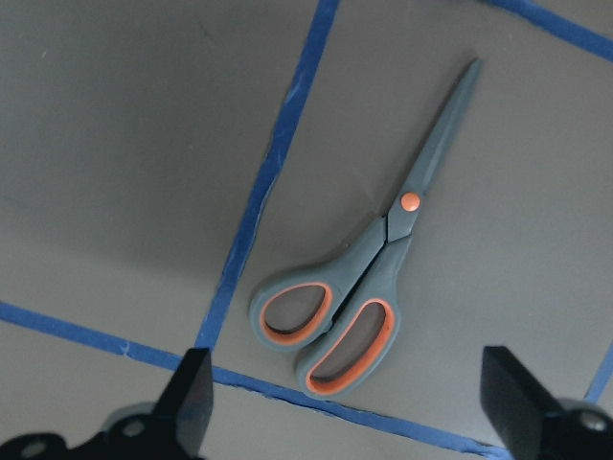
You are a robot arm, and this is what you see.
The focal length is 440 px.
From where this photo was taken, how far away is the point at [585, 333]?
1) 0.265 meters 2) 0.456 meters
1) 0.265 meters
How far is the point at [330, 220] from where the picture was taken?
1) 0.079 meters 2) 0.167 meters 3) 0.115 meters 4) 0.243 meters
4) 0.243 meters
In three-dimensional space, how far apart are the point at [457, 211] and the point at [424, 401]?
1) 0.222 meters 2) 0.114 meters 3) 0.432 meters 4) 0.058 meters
2) 0.114 meters
